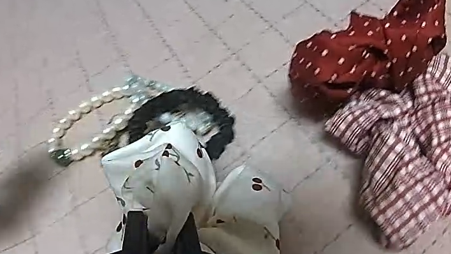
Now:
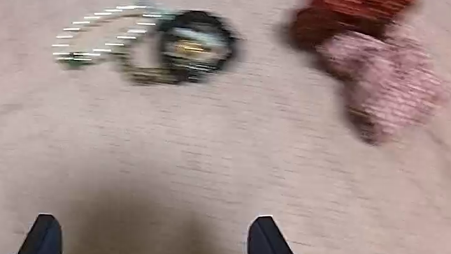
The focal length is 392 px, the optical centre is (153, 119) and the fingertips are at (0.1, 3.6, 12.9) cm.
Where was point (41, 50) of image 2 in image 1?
[37, 147]
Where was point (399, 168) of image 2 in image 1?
out of view
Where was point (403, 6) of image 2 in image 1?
[420, 46]
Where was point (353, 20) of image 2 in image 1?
[351, 82]
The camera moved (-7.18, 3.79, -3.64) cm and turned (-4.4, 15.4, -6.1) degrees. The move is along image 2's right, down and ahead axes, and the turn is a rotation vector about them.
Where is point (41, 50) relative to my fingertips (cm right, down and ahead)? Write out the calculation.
Same point in image 1: (37, 147)
Lens distortion: small
With the camera's turn undone = (37, 147) rotated by (4.4, -15.4, 6.1) degrees = (-91, 98)
Parallax in x = -91 - 41 = -132 px
Pixels from centre = -91 - 153 = -244 px
Depth = (focal length * move right - pixels from centre * move ahead) / parallax = (392 * (-7.18) - (-244) * (-3.64)) / (-132) = (-2814.56 - 888.16) / (-132) = -3702.72 / (-132) = 28.1 cm
Right of the camera ~ -8.4 cm
Down from the camera ~ -5.1 cm
Offset = (right, down, depth) - fingertips = (-8.4, -5.1, 28.1) - (0.1, 3.6, 12.9) = (-8.5, -8.7, 15.2) cm
Would the fingertips close on that exact spot? no
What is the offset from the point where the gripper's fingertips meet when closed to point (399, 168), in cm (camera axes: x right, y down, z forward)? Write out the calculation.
Same point in image 1: out of view, so can't triangulate
Depth by eye ~ 19.0 cm
Right of the camera ~ 14.0 cm
Down from the camera ~ 2.7 cm
Offset = (right, down, depth) - fingertips = (14.0, 2.7, 19.0) - (0.1, 3.6, 12.9) = (13.9, -0.9, 6.1) cm
Would the fingertips close on that exact spot? no
